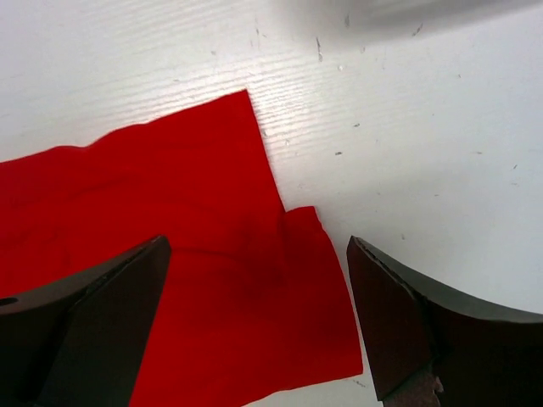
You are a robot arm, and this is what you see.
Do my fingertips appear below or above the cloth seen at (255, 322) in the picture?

above

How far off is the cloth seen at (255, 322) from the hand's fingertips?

112 mm

